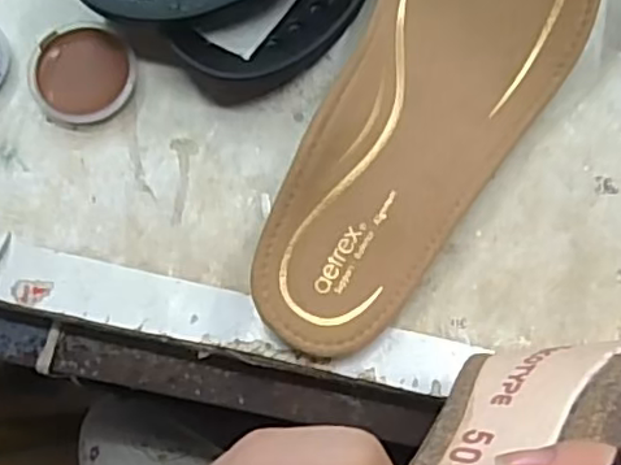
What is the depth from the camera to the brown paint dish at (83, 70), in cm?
32.9
